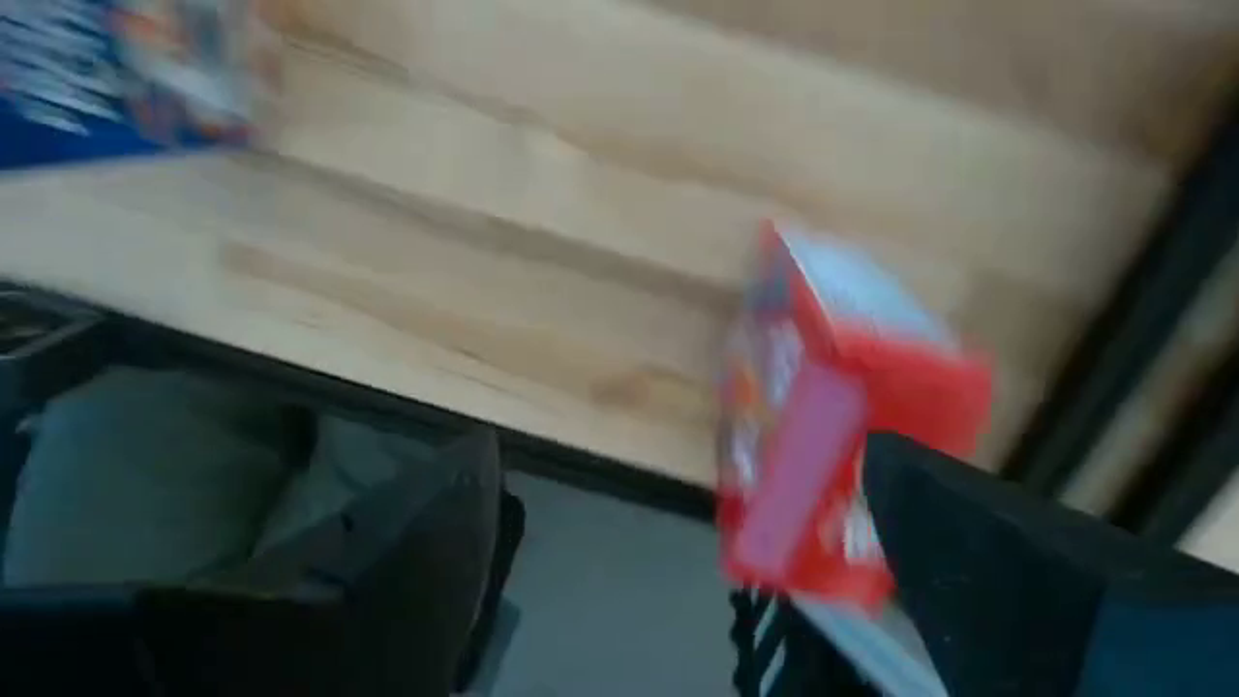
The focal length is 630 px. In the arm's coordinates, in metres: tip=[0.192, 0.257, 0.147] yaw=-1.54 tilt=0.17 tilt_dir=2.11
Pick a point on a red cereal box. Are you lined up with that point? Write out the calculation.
Red cereal box: at (833, 436)
Spot straight below the gripper: (716, 231)
Gap right in the picture ≈ 0.030 m
Gap up in the picture ≈ -0.013 m
Picture right, in the arm's axes = (cos(yaw), sin(yaw)) = (cos(-1.54), sin(-1.54)) = (0.031, -1.000)
Picture up, in the arm's axes = (-sin(yaw), cos(yaw)) = (1.000, 0.031)
Move = gap right × picture right + gap up × picture up = 0.030 × (0.031, -1.000) + (-0.013) × (1.000, 0.031) = (-0.012, -0.030) m
New position = tip + move = (0.192, 0.257) + (-0.012, -0.030) = (0.180, 0.227) m
Length of the move = √((-0.012)² + (-0.030)²) = 0.032 m
Lined up (within 0.02 m)? 0.032 ≥ 0.02, so no
